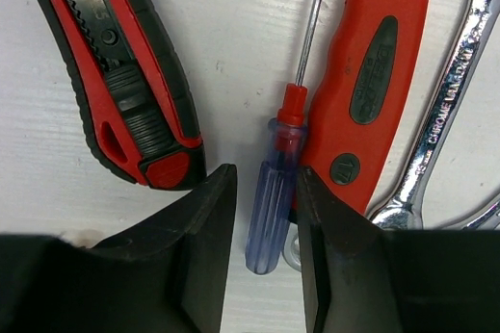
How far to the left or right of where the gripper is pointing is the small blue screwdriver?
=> 4 millimeters to the right
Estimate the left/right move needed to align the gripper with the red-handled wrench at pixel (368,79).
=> 39 millimeters to the right
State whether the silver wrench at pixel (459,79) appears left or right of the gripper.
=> right
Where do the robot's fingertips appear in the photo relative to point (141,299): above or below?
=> above
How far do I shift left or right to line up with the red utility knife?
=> 54 millimeters to the left
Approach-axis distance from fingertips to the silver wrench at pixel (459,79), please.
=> around 35 millimeters
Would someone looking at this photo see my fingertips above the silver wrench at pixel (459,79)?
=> no
